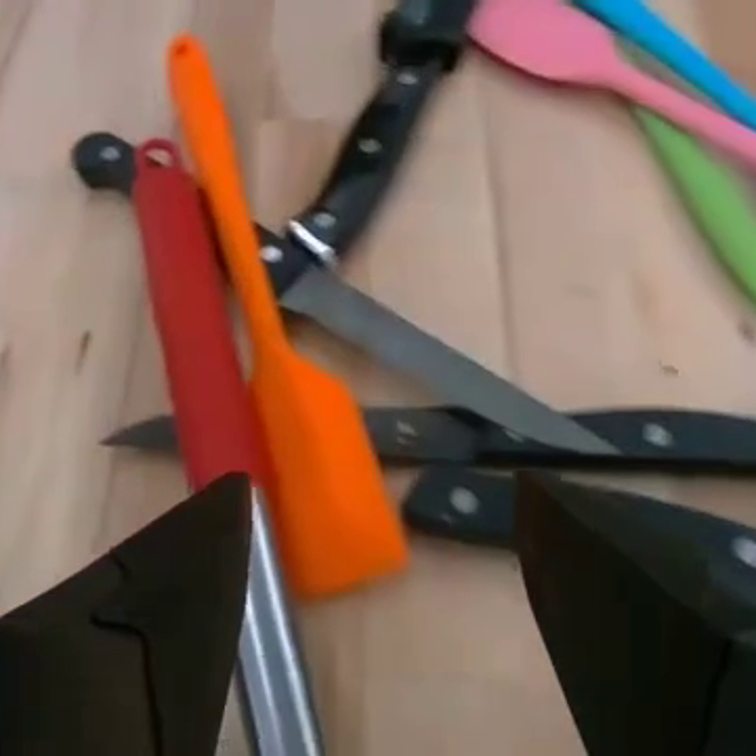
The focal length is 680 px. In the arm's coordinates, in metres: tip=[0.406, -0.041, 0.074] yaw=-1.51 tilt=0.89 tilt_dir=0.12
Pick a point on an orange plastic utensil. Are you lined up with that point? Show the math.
Orange plastic utensil: pixel (337, 521)
Where the gripper would land if lowered straight down: (389, 617)
Gap right in the image ≈ -0.013 m
Gap up in the image ≈ 0.022 m
Image right, in the arm's axes = (cos(yaw), sin(yaw)) = (cos(-1.51), sin(-1.51)) = (0.061, -0.998)
Image up, in the arm's axes = (-sin(yaw), cos(yaw)) = (0.998, 0.061)
Move = gap right * image right + gap up * image up = -0.013 * (0.061, -0.998) + 0.022 * (0.998, 0.061) = (0.021, 0.014) m
New position = tip + move = (0.406, -0.041) + (0.021, 0.014) = (0.427, -0.027) m
Distance to move = sqrt(0.021^2 + 0.014^2) = 0.025 m
Lined up (within 0.02 m)? 0.025 >= 0.02, so no
